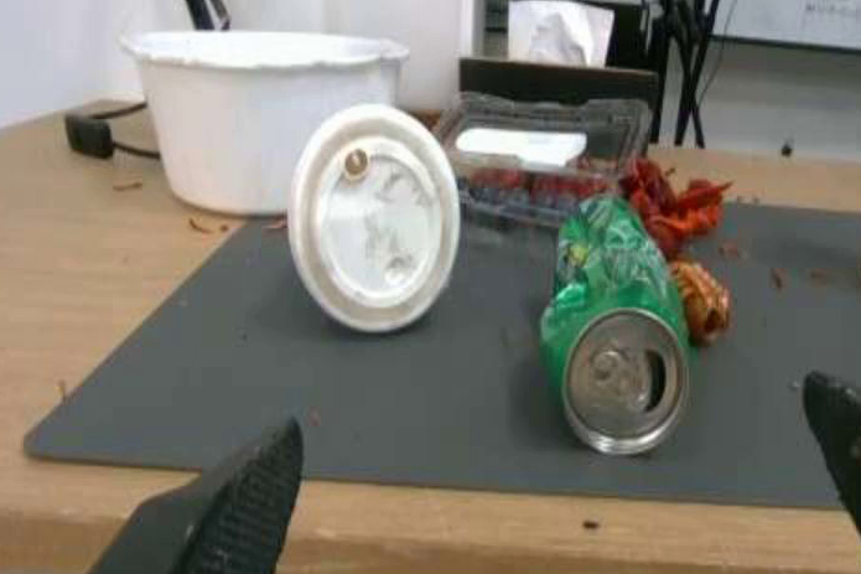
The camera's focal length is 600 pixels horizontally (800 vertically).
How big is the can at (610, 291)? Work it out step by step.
Real size: about 13.5 cm
Edge pixels: (604, 196), (621, 454)
Size in the image = sqrt((621 - 604)^2 + (454 - 196)^2) = 259 px
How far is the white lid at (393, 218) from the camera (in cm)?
31.8
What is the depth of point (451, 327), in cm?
35.3
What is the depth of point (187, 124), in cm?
44.8
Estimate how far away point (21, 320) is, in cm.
33.4
